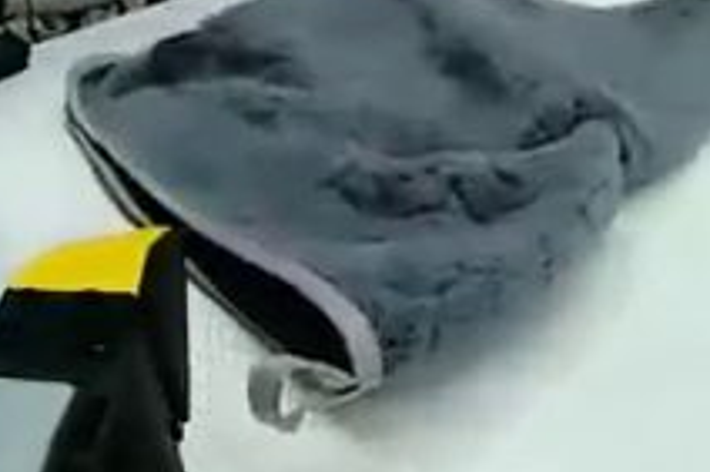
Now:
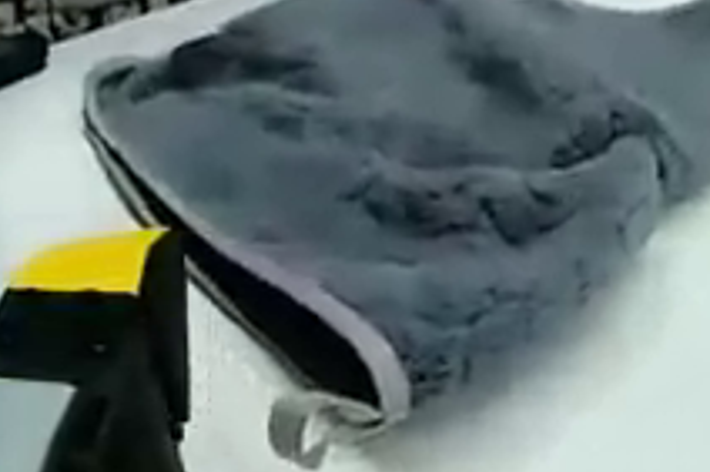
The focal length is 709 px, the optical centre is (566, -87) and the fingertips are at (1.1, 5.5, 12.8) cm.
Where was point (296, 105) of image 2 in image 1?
[273, 98]
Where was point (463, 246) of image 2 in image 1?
[431, 223]
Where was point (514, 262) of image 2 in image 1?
[479, 239]
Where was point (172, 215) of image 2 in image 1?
[157, 205]
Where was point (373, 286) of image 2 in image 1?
[348, 262]
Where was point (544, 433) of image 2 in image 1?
[511, 406]
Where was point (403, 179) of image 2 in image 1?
[378, 165]
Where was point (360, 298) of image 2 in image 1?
[335, 272]
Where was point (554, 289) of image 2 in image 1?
[519, 264]
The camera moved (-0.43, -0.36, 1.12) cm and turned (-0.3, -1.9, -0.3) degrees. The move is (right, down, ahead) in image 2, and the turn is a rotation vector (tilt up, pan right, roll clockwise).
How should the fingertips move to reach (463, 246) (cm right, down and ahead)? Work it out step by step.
Same point in image 1: (431, 223)
Lens distortion: large, but it has little effect on this depth
Without the rotation = (431, 223) rotated by (0.3, 1.9, 0.3) degrees = (454, 216)
Disparity in y = 216 − 246 = -30 px
Pixels from centre = 216 − (-87) = 303 px
Depth = (focal length × move down − pixels from centre × move ahead) / disparity = (709 × (-0.36) − 303 × 1.12) / (-30) = (-255.24 − 339.36) / (-30) = -594.6 / (-30) = 19.8 cm
Right of the camera ≈ -3.1 cm
Down from the camera ≈ 10.2 cm
From the fingertips = (right, down, depth) − fingertips = (-3.1, 10.2, 19.8) − (1.1, 5.5, 12.8) = (-4.2, 4.7, 7.0) cm
Between the fingers? no
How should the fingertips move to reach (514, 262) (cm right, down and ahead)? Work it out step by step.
Same point in image 1: (479, 239)
Lens distortion: too large to triangulate
Depth by eye ≈ 18.4 cm
Right of the camera ≈ -1.5 cm
Down from the camera ≈ 9.9 cm
From the fingertips = (right, down, depth) − fingertips = (-1.5, 9.9, 18.4) − (1.1, 5.5, 12.8) = (-2.6, 4.4, 5.6) cm
Between the fingers? no
